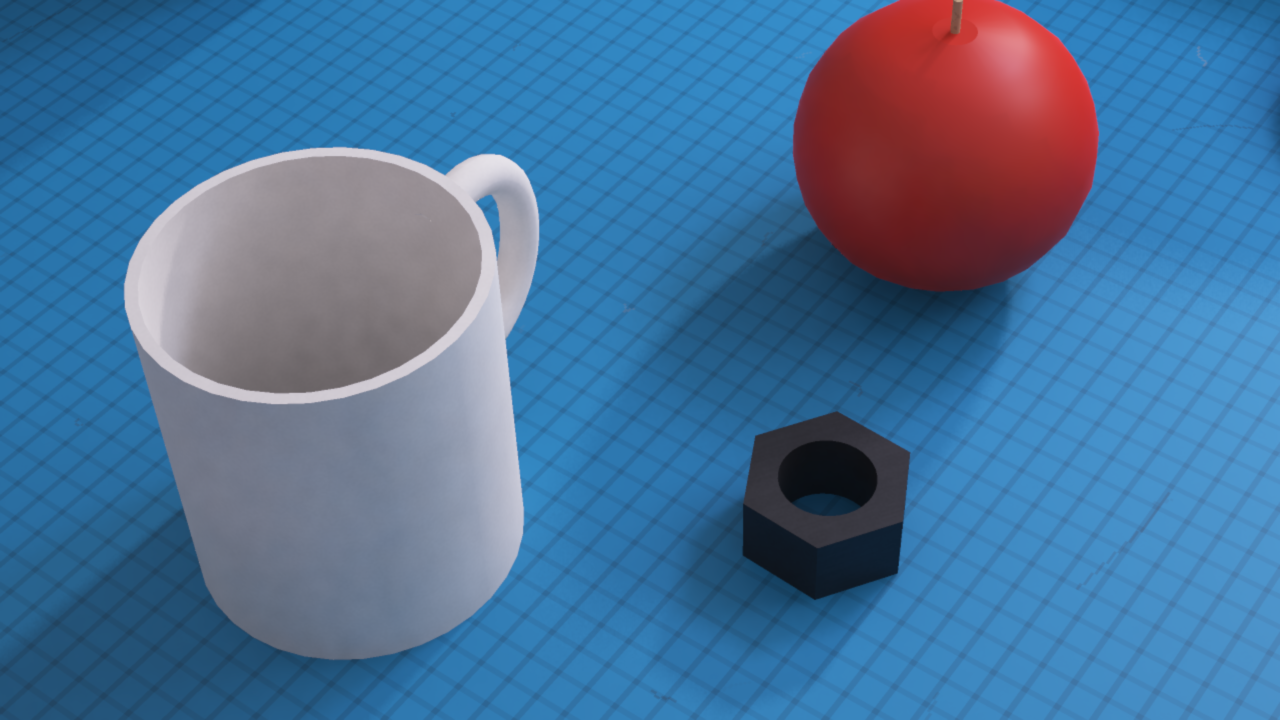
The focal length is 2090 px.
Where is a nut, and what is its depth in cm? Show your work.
Position in the image: (825, 469)
Edges: (814, 599), (834, 412)
Size in pixels = √((834 − 814)² + (599 − 412)²) = 188 px
Physical size ≈ 4.8 cm
Distance = focal length × physical size / size in pixels = 2090 × 4.8 / 188 = 53.4 cm
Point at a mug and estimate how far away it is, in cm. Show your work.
Position in the image: (361, 466)
Edges: (312, 656), (336, 148)
Size in pixels = √((336 − 312)² + (656 − 148)²) = 509 px
Physical size ≈ 12.1 cm
Distance = focal length × physical size / size in pixels = 2090 × 12.1 / 509 = 49.7 cm
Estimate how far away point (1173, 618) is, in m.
0.502
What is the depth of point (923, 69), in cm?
53.4
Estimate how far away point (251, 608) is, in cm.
49.7
